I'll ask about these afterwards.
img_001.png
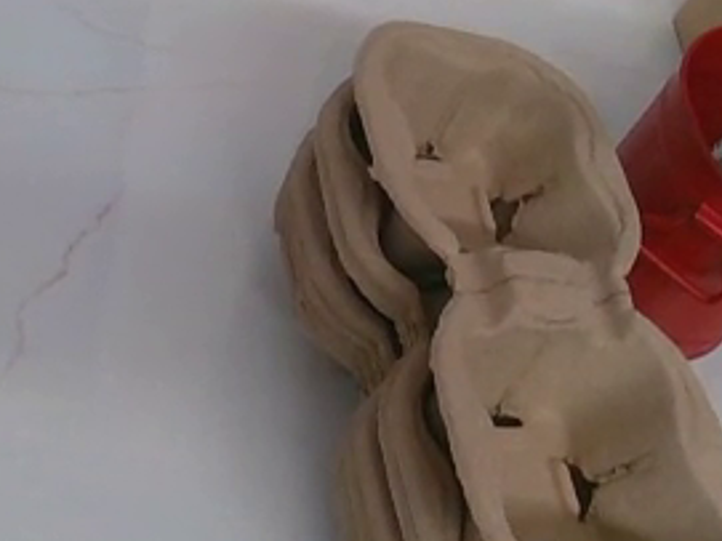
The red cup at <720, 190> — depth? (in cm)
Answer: Approximately 39.5 cm.
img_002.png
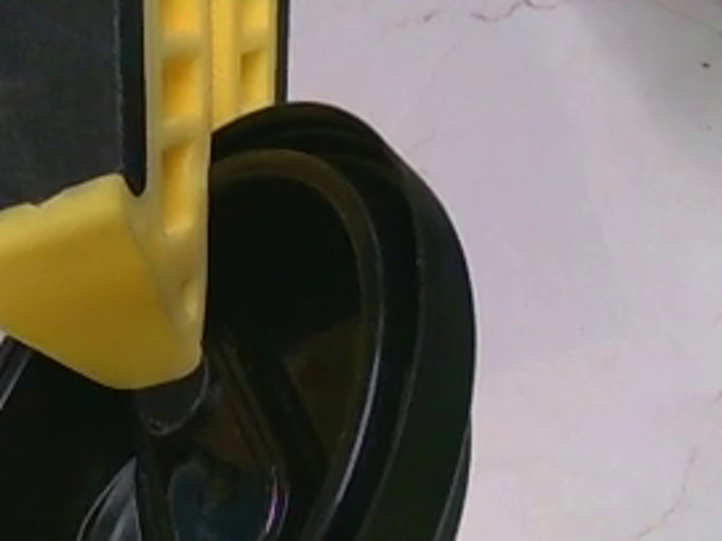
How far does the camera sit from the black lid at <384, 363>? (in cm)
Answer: 9.6 cm.
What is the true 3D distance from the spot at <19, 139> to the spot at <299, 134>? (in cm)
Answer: approx 3.2 cm
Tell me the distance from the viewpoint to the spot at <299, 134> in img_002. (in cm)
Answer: Maybe 12.4 cm.
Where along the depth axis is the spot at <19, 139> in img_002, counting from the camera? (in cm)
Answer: Its depth is about 11.5 cm.
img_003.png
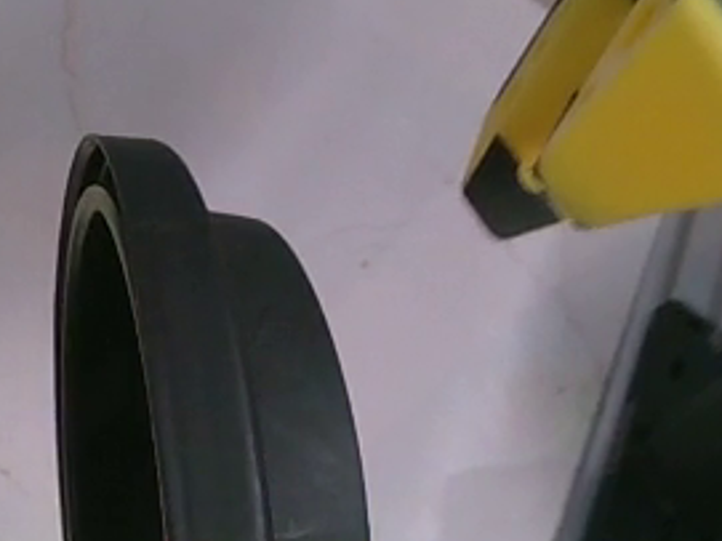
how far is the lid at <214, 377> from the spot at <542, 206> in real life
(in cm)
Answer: Somewhere around 15.3 cm.
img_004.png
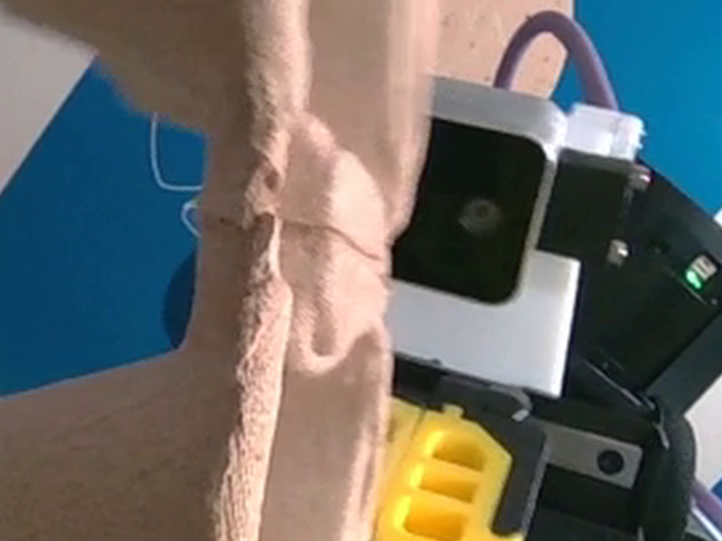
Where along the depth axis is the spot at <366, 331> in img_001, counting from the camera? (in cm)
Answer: About 37.3 cm.
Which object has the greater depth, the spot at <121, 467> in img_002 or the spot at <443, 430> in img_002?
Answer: That's the spot at <121, 467> in img_002.
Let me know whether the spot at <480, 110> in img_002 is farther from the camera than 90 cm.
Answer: no
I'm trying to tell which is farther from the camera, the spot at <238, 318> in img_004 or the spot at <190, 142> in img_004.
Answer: The spot at <190, 142> in img_004 lies farther out.
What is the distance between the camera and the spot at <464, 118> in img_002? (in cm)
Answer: The spot at <464, 118> in img_002 sits about 41.4 cm away.
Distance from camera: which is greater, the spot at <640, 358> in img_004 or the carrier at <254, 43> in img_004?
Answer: I think the spot at <640, 358> in img_004.
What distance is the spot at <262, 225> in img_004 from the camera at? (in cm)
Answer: The spot at <262, 225> in img_004 sits about 9.9 cm away.
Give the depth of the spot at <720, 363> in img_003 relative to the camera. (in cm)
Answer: Maybe 53.5 cm.
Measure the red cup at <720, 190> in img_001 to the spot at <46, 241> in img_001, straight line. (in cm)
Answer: Just about 26.3 cm.
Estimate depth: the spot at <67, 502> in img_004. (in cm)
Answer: Approximately 11.3 cm.
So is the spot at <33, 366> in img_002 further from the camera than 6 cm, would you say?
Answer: yes
